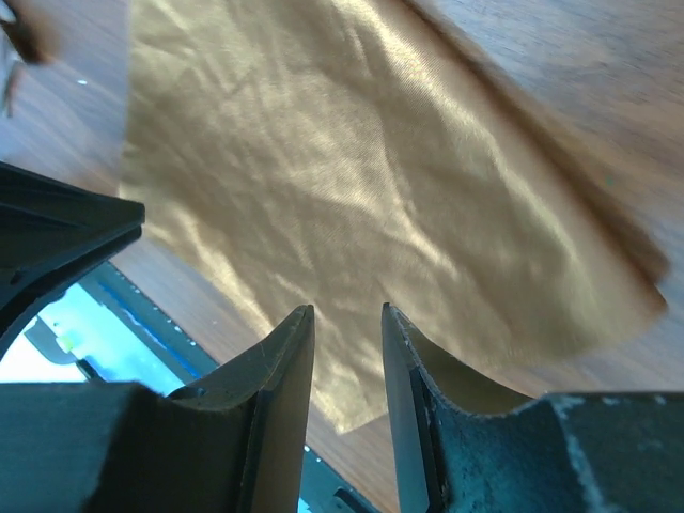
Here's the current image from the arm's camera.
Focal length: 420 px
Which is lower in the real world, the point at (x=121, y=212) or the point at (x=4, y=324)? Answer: point at (x=121, y=212)
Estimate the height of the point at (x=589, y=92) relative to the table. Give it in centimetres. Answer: 0.0
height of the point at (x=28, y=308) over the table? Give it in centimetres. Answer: 11.0
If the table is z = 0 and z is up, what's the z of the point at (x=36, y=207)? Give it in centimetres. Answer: 8.2
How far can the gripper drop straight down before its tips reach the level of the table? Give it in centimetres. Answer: 5.3
